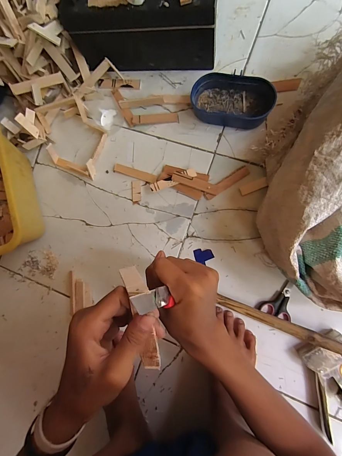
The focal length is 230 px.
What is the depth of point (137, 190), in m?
0.508
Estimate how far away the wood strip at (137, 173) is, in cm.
51.1
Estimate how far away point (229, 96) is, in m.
0.444
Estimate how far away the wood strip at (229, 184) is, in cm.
47.5
